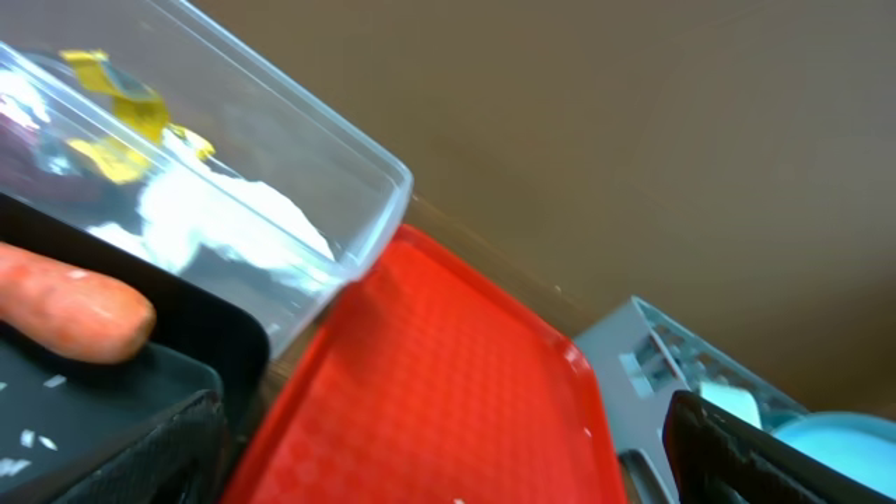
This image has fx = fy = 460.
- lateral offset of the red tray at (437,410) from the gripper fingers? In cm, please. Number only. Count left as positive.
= 0.8
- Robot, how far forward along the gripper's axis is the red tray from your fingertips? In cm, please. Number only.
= 18.5
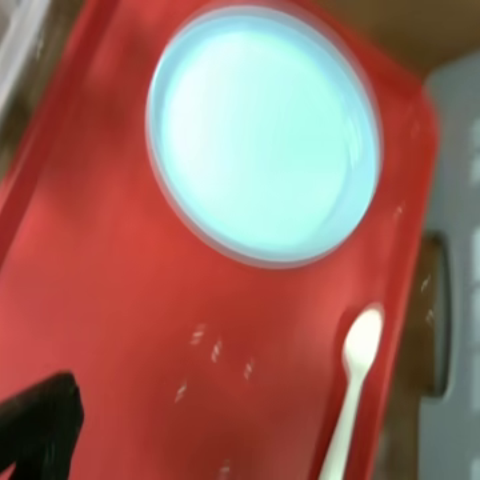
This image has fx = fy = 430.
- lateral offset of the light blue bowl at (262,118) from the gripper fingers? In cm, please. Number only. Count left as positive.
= 2.4
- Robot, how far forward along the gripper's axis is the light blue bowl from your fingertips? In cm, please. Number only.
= 26.5
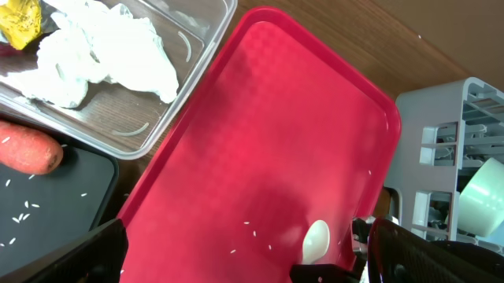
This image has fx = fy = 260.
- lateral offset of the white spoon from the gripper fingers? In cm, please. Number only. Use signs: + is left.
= -8.9
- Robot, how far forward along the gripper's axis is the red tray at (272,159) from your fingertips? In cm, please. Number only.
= 22.3
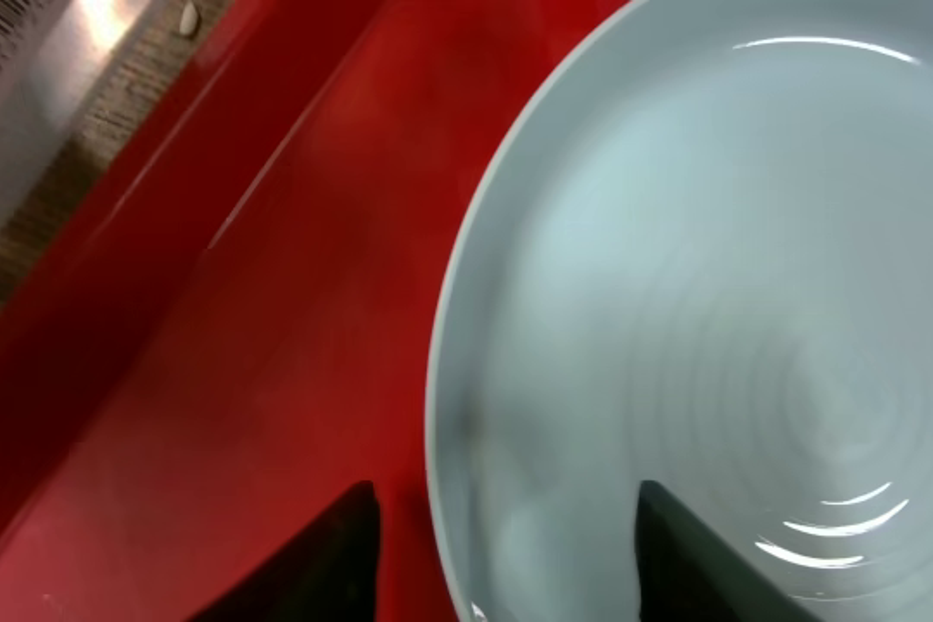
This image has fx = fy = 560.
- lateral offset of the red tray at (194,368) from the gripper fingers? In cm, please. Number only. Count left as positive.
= 6.0
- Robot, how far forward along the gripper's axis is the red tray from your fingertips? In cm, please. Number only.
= 2.0
